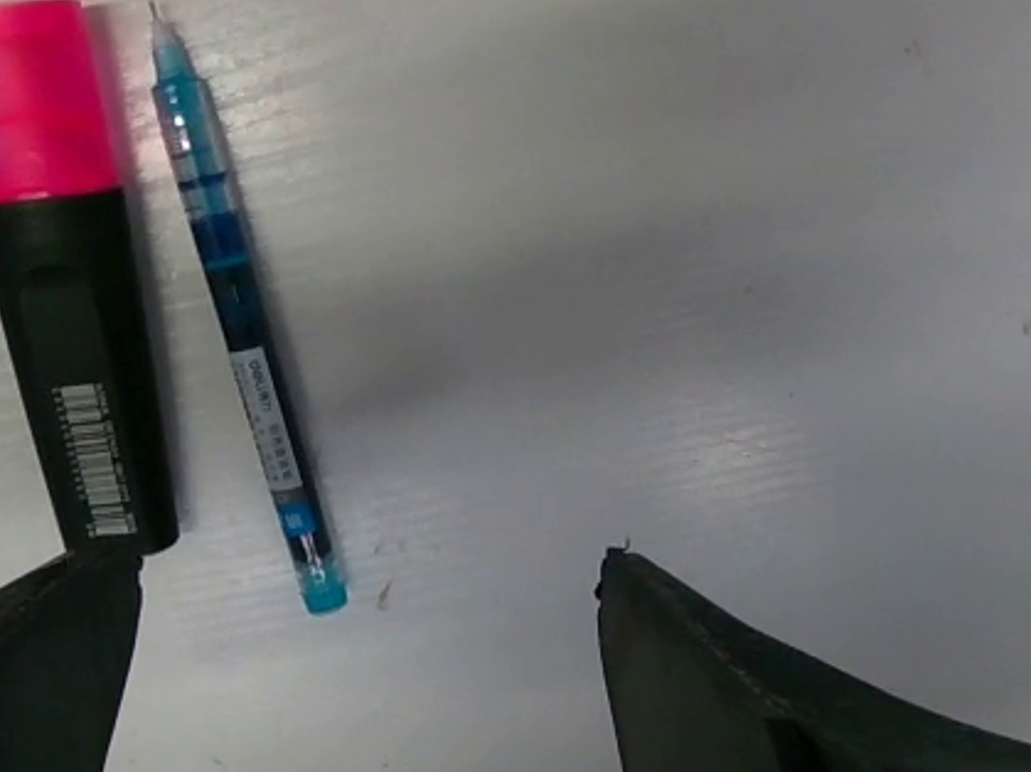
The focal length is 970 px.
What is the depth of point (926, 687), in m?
0.225
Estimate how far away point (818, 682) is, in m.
0.091
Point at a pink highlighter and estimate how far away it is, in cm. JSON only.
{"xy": [33, 119], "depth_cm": 16.6}
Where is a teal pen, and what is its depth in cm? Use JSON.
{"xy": [185, 106], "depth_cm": 17.5}
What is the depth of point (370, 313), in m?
0.194
